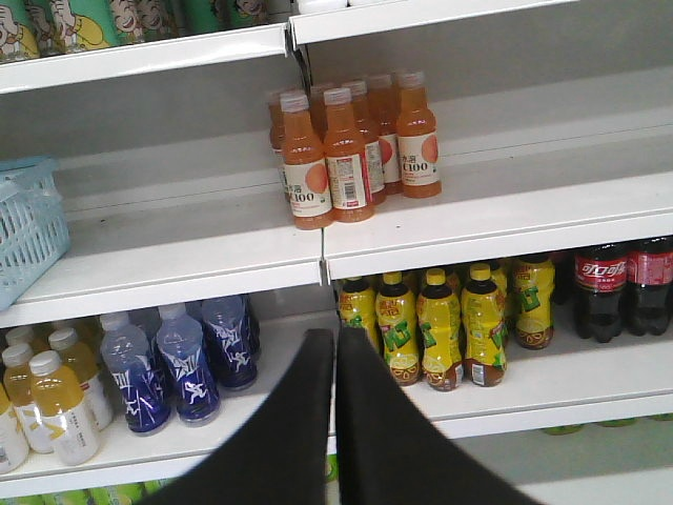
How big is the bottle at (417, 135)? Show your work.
Physical size ≈ 19.5 cm
Opposite edges: (412, 73), (422, 197)
Apparent size = sqrt((422 - 412)^2 + (197 - 73)^2) = 124 px
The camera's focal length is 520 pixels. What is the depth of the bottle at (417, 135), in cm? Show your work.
Distance = focal length * physical size / apparent size = 520 * 19.5 / 124 = 81.8 cm
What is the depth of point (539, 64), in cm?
93.5
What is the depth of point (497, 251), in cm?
69.0
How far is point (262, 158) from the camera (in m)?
0.991
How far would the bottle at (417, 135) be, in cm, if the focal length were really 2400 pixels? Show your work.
Distance = focal length * physical size / apparent size = 2400 * 19.5 / 124 = 377.4 cm
